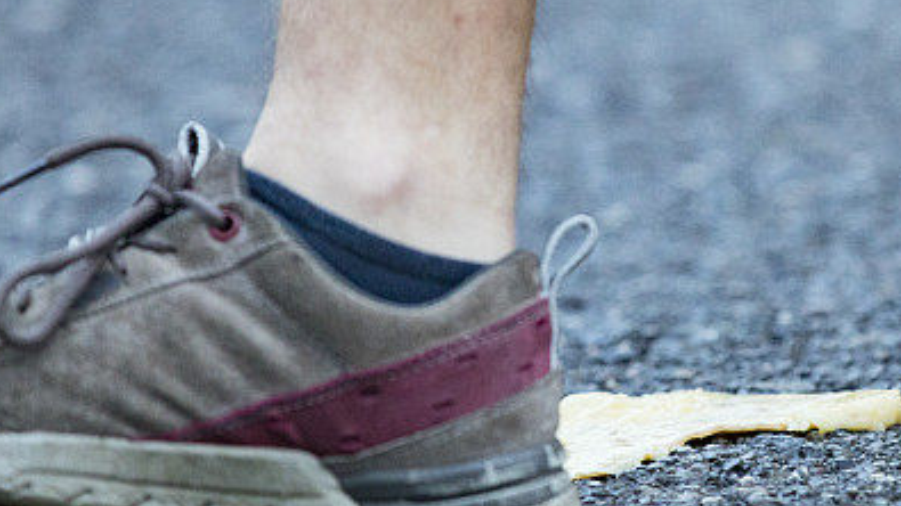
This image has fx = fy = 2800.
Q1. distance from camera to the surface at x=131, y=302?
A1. 894 mm

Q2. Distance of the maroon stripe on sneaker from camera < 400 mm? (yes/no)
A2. no

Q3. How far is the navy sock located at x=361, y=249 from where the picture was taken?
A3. 904 mm

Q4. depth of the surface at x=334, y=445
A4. 898 mm

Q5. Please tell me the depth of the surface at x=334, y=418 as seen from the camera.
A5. 894 mm

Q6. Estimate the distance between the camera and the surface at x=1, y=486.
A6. 879 mm

